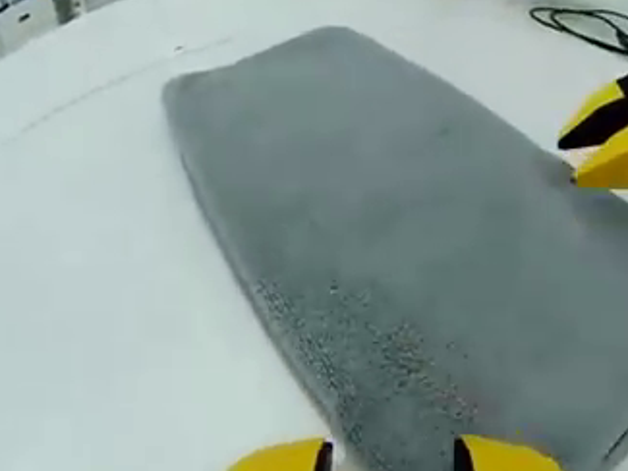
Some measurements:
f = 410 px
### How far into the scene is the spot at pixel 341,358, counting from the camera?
0.139 metres.

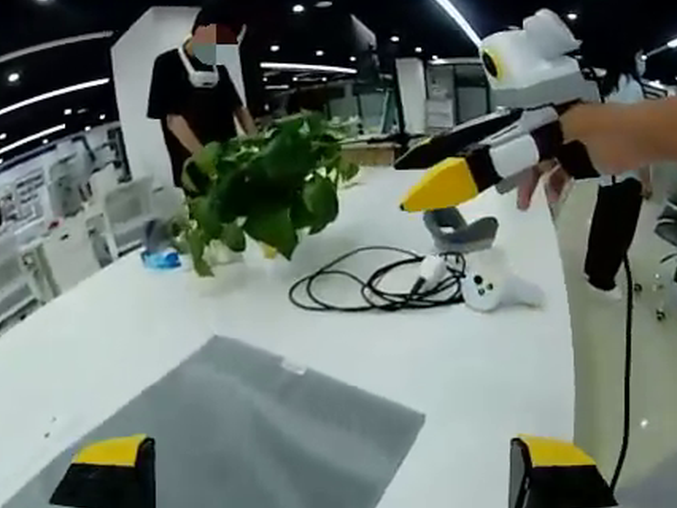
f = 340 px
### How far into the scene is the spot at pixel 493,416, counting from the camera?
0.299 metres.

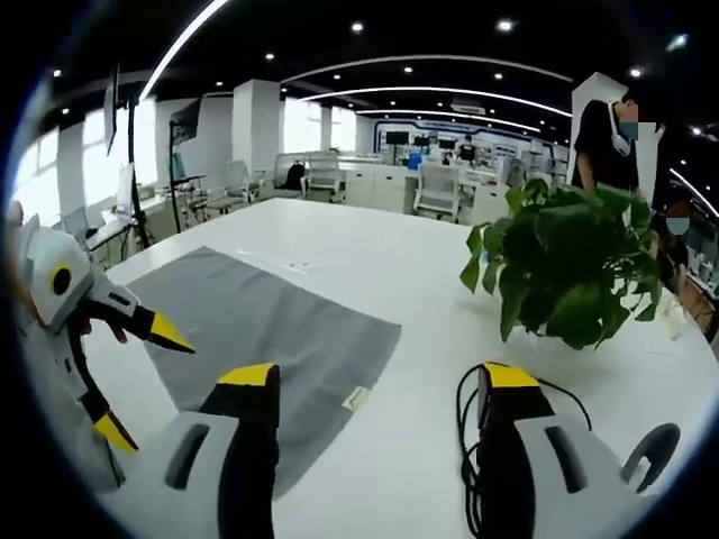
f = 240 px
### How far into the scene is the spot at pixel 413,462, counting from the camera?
0.192 metres.

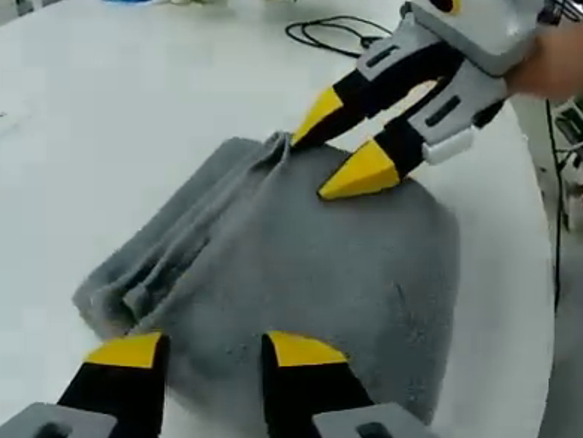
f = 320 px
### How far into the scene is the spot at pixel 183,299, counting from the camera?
0.134 metres.

